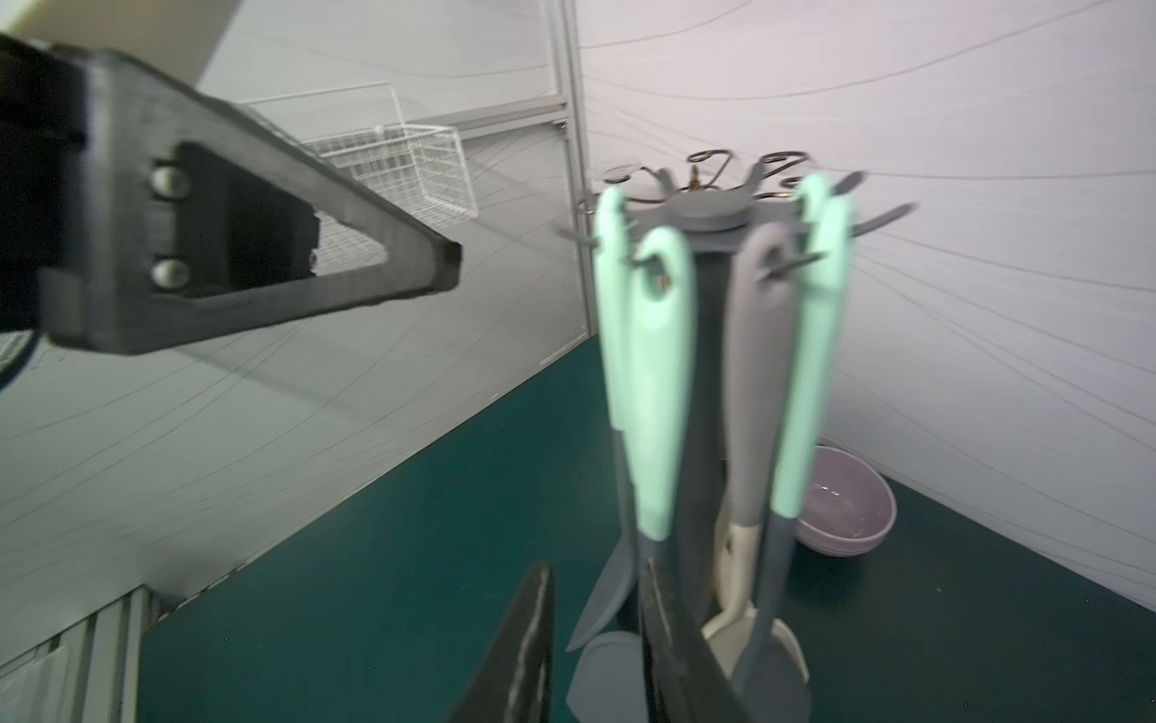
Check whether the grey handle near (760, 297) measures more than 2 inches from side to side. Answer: no
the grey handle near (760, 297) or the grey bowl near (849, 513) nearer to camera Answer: It looks like the grey handle is nearer.
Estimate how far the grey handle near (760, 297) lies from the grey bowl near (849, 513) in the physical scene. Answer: Roughly 19.2 inches.
